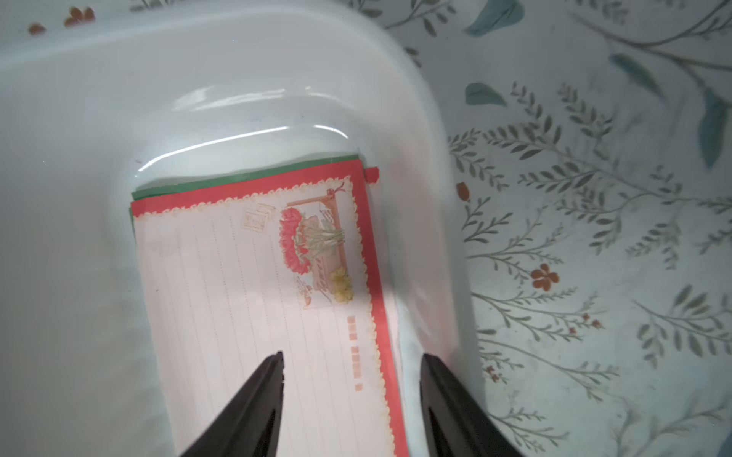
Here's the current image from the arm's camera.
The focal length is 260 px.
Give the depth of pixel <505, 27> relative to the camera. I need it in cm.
13.3
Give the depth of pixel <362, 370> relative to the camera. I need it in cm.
14.0
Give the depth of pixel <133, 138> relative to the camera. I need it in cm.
12.3
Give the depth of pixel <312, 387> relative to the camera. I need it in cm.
13.9
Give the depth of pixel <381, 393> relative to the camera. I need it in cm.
14.1
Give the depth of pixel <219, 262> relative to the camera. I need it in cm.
13.0
